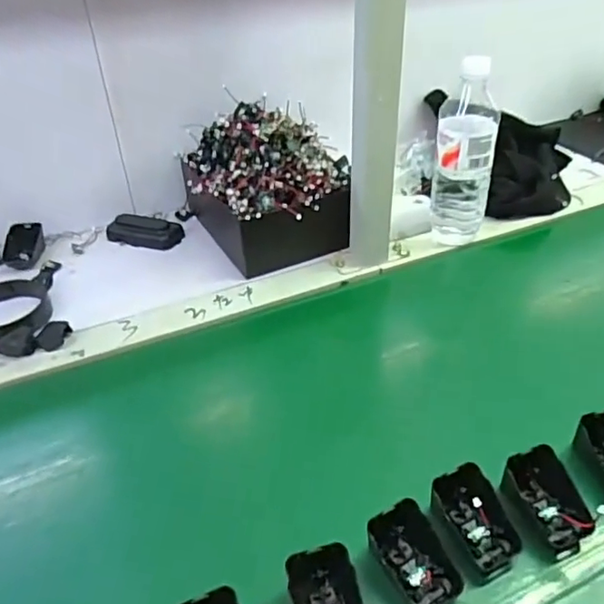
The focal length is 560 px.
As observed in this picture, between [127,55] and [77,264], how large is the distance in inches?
11.07

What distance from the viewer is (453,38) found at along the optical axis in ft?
3.869

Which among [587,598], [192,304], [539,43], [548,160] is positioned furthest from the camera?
[539,43]

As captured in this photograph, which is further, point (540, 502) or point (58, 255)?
point (58, 255)

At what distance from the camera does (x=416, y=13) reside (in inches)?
45.72

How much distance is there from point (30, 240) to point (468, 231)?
0.583 m

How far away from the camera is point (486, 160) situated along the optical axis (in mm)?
677

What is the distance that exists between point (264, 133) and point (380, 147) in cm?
17.6

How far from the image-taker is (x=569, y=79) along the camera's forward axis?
1.131 m

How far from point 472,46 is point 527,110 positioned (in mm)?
178

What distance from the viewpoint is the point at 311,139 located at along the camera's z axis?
0.743 metres

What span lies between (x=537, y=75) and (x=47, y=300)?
1033mm

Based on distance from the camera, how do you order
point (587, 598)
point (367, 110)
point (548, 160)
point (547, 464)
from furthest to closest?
1. point (548, 160)
2. point (367, 110)
3. point (547, 464)
4. point (587, 598)

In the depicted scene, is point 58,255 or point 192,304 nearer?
point 192,304

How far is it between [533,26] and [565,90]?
0.462 ft

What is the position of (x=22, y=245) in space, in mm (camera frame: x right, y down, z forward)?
(-371, -75, 747)

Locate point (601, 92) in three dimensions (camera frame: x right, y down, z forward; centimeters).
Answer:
(58.8, -41.2, 110.5)

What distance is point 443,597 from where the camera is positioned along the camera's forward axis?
38.6cm

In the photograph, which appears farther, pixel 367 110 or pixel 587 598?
pixel 367 110

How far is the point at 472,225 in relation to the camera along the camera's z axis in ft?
2.447

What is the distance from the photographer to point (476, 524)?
1.388 feet

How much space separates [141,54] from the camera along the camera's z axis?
29.68 inches

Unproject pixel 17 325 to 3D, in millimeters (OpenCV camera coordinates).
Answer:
(-315, 26, 624)
